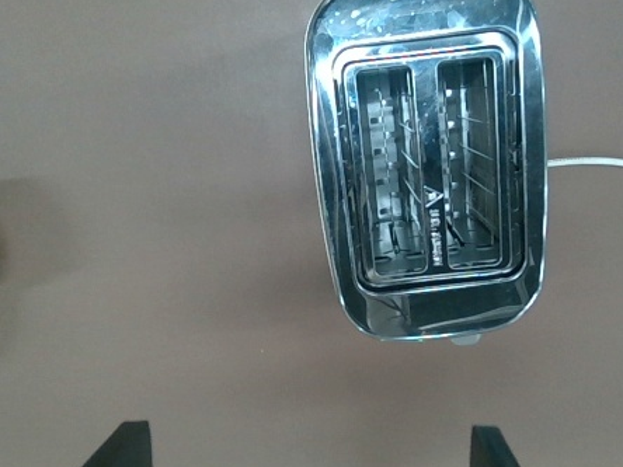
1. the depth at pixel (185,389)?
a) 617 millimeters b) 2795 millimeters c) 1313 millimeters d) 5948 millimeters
a
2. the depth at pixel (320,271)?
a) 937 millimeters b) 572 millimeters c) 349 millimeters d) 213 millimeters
b
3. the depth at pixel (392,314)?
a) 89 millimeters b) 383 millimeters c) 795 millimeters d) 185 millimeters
b
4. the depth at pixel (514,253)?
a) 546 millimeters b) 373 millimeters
b
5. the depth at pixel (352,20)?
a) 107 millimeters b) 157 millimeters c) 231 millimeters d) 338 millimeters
d
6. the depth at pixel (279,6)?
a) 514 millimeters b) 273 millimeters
a
